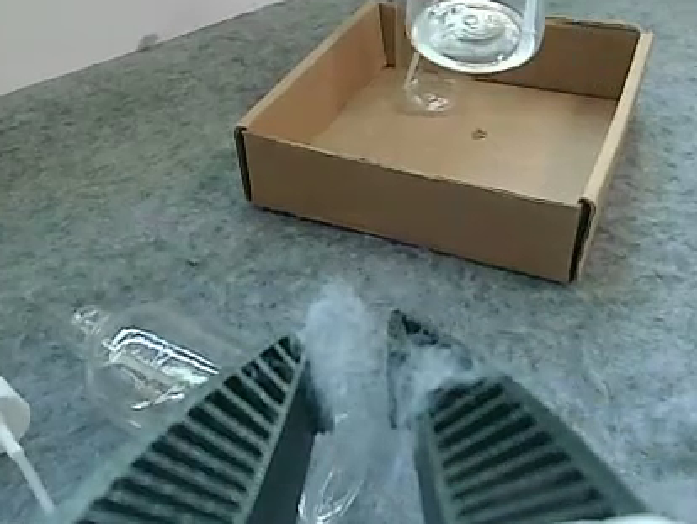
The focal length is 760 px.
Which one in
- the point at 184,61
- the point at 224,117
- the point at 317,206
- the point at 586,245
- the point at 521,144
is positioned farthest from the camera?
the point at 184,61

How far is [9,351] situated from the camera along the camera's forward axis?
289mm

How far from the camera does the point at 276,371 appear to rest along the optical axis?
0.411 feet

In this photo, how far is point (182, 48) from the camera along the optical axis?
47.6 cm

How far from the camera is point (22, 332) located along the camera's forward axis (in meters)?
0.297

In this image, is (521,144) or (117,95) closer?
(521,144)

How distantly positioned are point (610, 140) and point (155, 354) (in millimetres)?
194

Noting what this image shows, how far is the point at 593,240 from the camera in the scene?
0.317 meters

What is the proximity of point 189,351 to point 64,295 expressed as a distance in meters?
0.065

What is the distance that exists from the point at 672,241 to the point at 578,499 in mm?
248

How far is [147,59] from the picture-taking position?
1.531ft

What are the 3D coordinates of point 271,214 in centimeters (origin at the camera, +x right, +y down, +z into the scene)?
(-3.5, -2.1, 34.4)

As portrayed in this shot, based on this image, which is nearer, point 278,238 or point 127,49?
point 278,238

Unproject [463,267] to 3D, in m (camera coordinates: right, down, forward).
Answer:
(0.047, 0.002, 0.310)

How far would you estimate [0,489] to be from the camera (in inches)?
9.66

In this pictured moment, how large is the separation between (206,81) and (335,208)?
162 millimetres

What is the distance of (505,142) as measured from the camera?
37.5 centimetres
